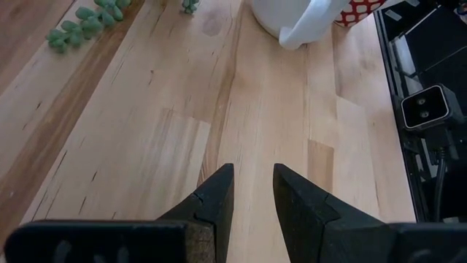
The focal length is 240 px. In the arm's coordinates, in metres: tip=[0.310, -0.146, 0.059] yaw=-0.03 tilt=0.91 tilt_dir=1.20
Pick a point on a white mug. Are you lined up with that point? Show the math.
White mug: pixel (302, 26)
Spot straight below the gripper: (212, 203)
Offset right in the image ≈ 0.059 m
Offset up in the image ≈ 0.146 m
Image right, in the arm's axes = (cos(yaw), sin(yaw)) = (cos(-0.03), sin(-0.03)) = (1.000, -0.030)
Image up, in the arm's axes = (-sin(yaw), cos(yaw)) = (0.030, 1.000)
Move = offset right × image right + offset up × image up = 0.059 × (1.000, -0.030) + 0.146 × (0.030, 1.000) = (0.063, 0.144) m
New position = tip + move = (0.310, -0.146) + (0.063, 0.144) = (0.373, -0.002) m
Distance to move = √(0.063² + 0.144²) = 0.157 m
Lined up (within 0.02 m)? 0.157 ≥ 0.02, so no
